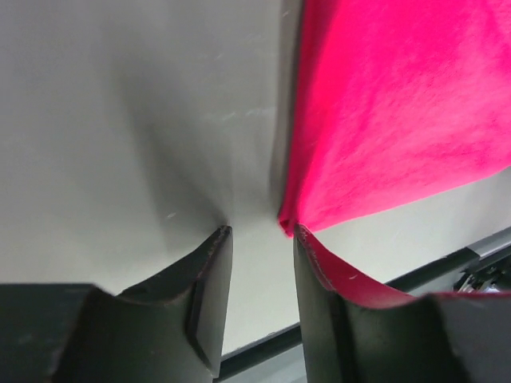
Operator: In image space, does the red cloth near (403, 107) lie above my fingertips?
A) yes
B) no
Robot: A)
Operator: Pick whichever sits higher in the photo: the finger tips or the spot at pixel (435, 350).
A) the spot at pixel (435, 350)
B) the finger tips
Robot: B)
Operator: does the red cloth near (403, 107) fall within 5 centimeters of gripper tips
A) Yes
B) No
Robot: B)
